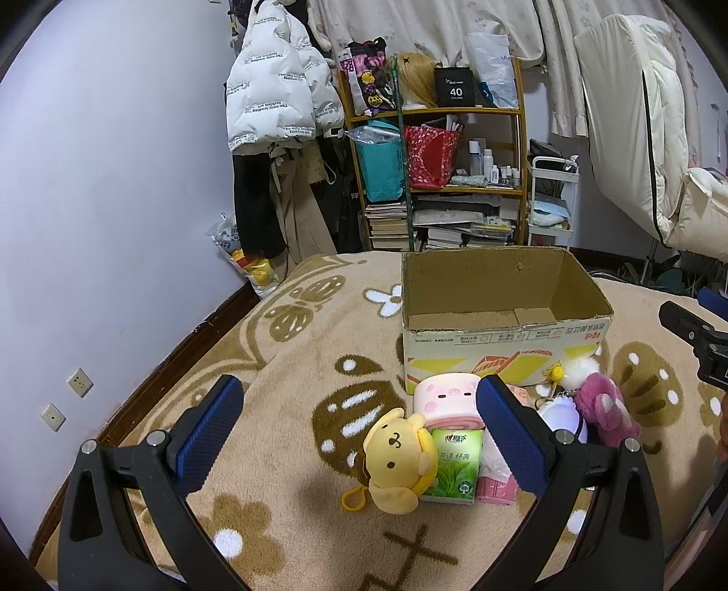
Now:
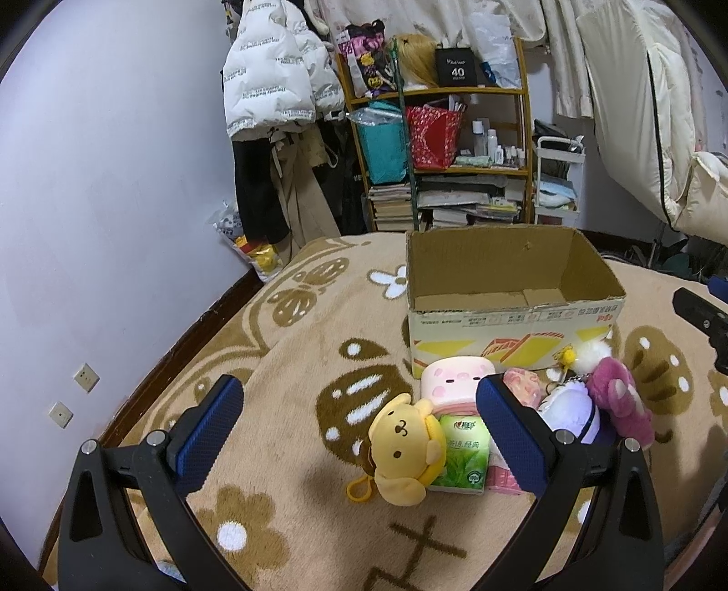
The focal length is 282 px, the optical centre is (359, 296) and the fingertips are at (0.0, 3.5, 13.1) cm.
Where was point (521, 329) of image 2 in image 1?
[511, 347]
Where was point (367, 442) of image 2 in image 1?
[362, 453]
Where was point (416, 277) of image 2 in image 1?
[411, 297]
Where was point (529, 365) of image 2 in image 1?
[518, 382]
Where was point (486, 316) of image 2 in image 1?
[477, 335]
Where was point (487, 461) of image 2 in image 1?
[477, 472]
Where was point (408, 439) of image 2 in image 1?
[401, 450]
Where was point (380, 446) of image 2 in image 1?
[374, 457]
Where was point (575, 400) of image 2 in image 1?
[563, 414]
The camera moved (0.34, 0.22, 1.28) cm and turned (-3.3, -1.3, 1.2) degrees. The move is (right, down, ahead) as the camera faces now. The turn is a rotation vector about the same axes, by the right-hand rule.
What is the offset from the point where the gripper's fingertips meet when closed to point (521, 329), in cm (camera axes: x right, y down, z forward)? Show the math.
Match in image 1: (511, 347)
Lens distortion: too large to triangulate
Depth by eye ≈ 23.3 cm
Right of the camera ≈ 15.3 cm
Down from the camera ≈ 3.1 cm
From the fingertips = (right, down, depth) - fingertips = (15.3, 3.1, 23.3) - (0.0, 3.5, 13.1) = (15.3, -0.4, 10.2) cm
Between the fingers? no
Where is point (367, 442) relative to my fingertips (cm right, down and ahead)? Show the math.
Match in image 1: (362, 453)
Lens distortion: too large to triangulate
Depth by eye ≈ 24.5 cm
Right of the camera ≈ 0.8 cm
Down from the camera ≈ 14.0 cm
From the fingertips = (right, down, depth) - fingertips = (0.8, 14.0, 24.5) - (0.0, 3.5, 13.1) = (0.8, 10.5, 11.4) cm
Between the fingers? no
